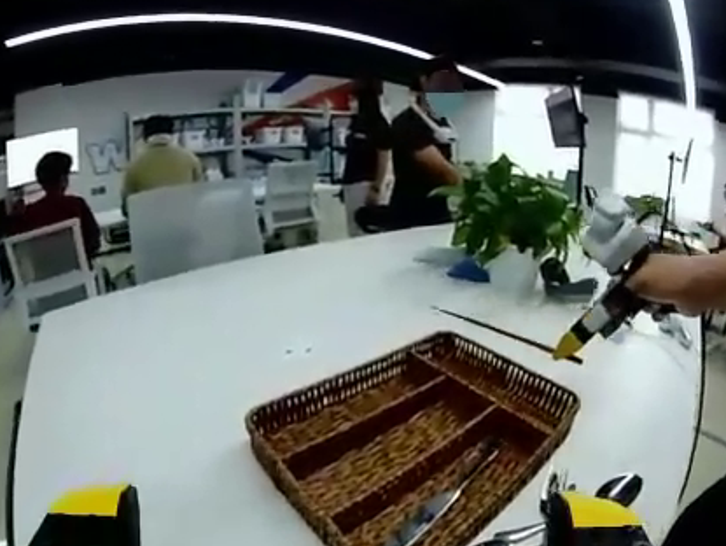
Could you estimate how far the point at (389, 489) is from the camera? Around 302 mm.
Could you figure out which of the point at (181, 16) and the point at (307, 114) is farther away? The point at (307, 114).
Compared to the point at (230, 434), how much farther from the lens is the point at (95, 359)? Around 125 mm.
